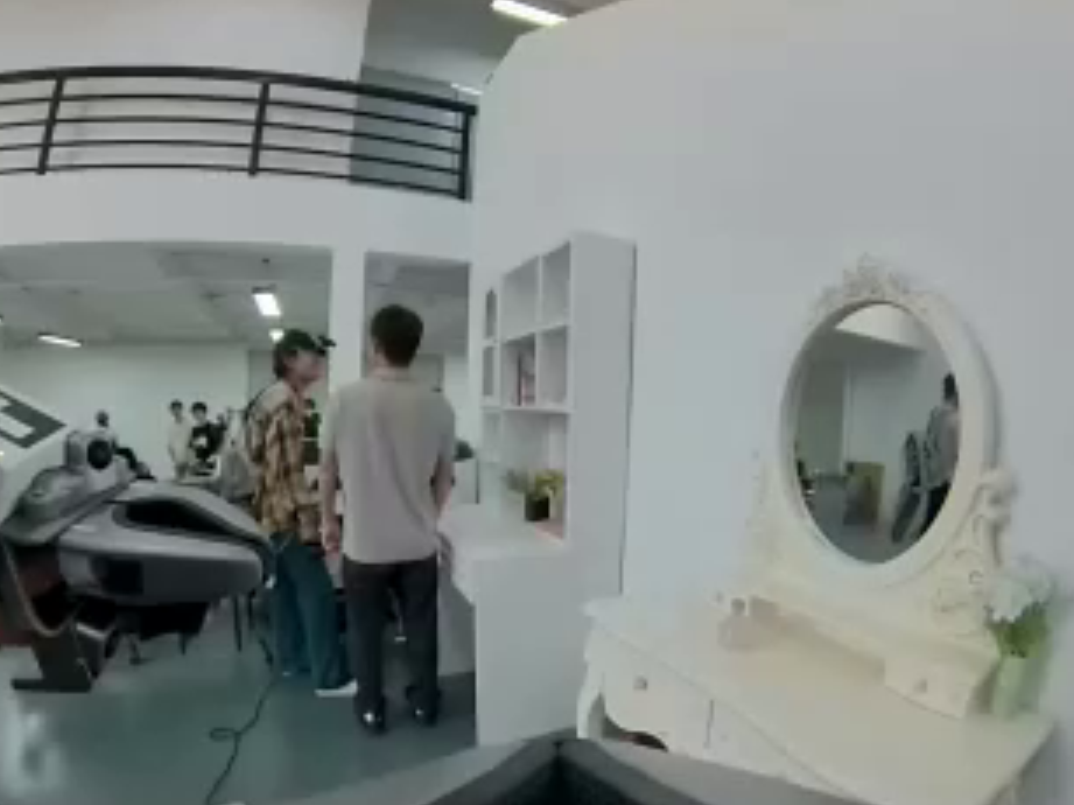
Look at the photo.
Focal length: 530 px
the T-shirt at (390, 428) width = 0.41 m
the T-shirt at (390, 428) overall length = 0.66 m
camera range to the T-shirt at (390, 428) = 1.80 m
